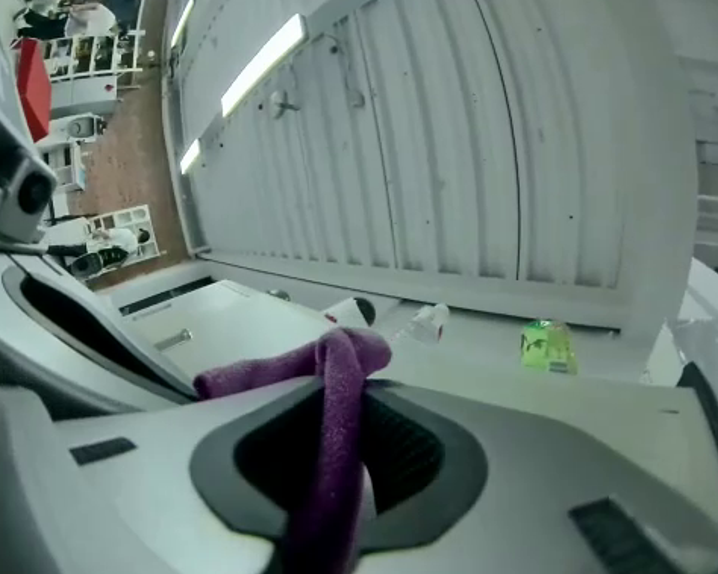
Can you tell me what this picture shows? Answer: A tilted wide-angle view of an indoor workspace, with a fuzzy purple strip draped over grey and black equipment in front, a few items on a pale surface behind it, and people at desks in the distance.
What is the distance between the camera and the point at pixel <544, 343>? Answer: 0.24 metres
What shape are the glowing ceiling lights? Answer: Long, narrow rectangles
